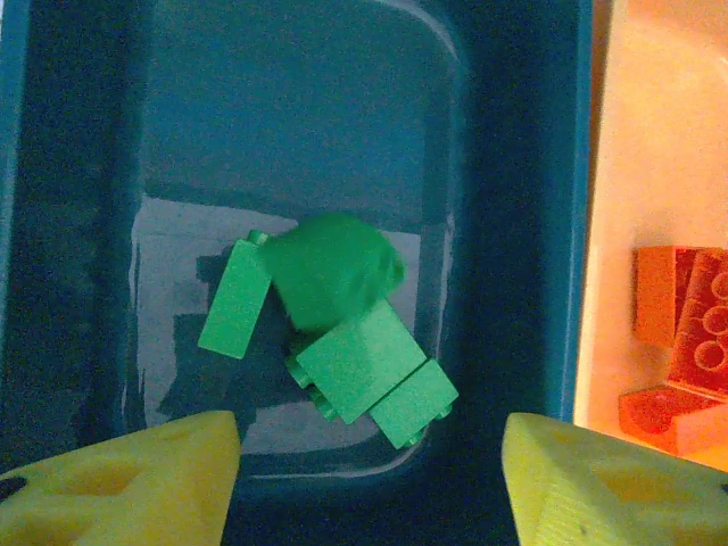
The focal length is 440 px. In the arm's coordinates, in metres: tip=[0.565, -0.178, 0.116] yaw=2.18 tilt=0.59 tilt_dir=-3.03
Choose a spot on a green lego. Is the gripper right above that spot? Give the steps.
Green lego: pixel (423, 397)
Going straight down, the gripper lands at: (315, 376)
Gap right in the image ≈ 0.041 m
Gap up in the image ≈ -0.009 m
Image right, in the arm's axes = (cos(yaw), sin(yaw)) = (cos(2.18), sin(2.18)) = (-0.572, 0.820)
Image up, in the arm's axes = (-sin(yaw), cos(yaw)) = (-0.820, -0.572)
Move = gap right · image right + gap up · image up = 0.041 · (-0.572, 0.820) + (-0.009) · (-0.820, -0.572) = (-0.016, 0.039) m
Goal = tip + move = (0.565, -0.178) + (-0.016, 0.039) = (0.549, -0.139) m
Length of the move = √((-0.016)² + 0.039²) = 0.042 m
Lined up (within 0.02 m)? 0.042 ≥ 0.02, so no
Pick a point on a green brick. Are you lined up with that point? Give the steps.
Green brick: pixel (357, 361)
Going straight down, the gripper lands at: (315, 376)
Gap right in the image ≈ 0.016 m
Gap up in the image ≈ 0.005 m
Image right, in the arm's axes = (cos(yaw), sin(yaw)) = (cos(2.18), sin(2.18)) = (-0.572, 0.820)
Image up, in the arm's axes = (-sin(yaw), cos(yaw)) = (-0.820, -0.572)
Move = gap right · image right + gap up · image up = 0.016 · (-0.572, 0.820) + 0.005 · (-0.820, -0.572) = (-0.013, 0.010) m
Goal = tip + move = (0.565, -0.178) + (-0.013, 0.010) = (0.552, -0.168) m
Length of the move = √((-0.013)² + 0.010²) = 0.016 m
Lined up (within 0.02 m)? 0.016 < 0.02, so yes
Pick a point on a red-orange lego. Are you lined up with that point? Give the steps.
Red-orange lego: pixel (673, 420)
Going straight down, the gripper lands at: (315, 376)
Gap right in the image ≈ 0.166 m
Gap up in the image ≈ -0.029 m
Image right, in the arm's axes = (cos(yaw), sin(yaw)) = (cos(2.18), sin(2.18)) = (-0.572, 0.820)
Image up, in the arm's axes = (-sin(yaw), cos(yaw)) = (-0.820, -0.572)
Move = gap right · image right + gap up · image up = 0.166 · (-0.572, 0.820) + (-0.029) · (-0.820, -0.572) = (-0.071, 0.153) m
Goal = tip + move = (0.565, -0.178) + (-0.071, 0.153) = (0.494, -0.025) m
Length of the move = √((-0.071)² + 0.153²) = 0.169 m
Lined up (within 0.02 m)? 0.169 ≥ 0.02, so no
